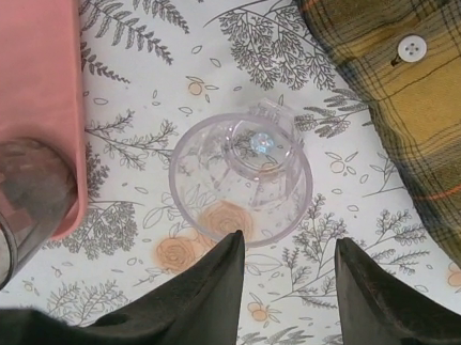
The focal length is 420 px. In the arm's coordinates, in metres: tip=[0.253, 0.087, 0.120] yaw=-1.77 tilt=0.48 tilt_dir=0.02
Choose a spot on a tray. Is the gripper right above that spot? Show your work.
Tray: pixel (14, 43)
Spot straight below the gripper: (312, 151)
Offset right in the image ≈ -0.168 m
Offset up in the image ≈ 0.060 m
Image right, in the arm's axes = (cos(yaw), sin(yaw)) = (cos(-1.77), sin(-1.77)) = (-0.198, -0.980)
Image up, in the arm's axes = (-sin(yaw), cos(yaw)) = (0.980, -0.198)
Move = offset right · image right + offset up · image up = -0.168 · (-0.198, -0.980) + 0.060 · (0.980, -0.198) = (0.092, 0.153) m
Target = tip + move = (0.253, 0.087) + (0.092, 0.153) = (0.345, 0.240) m
Length of the move = √(0.092² + 0.153²) = 0.179 m
Lined up (within 0.02 m)? 0.179 ≥ 0.02, so no
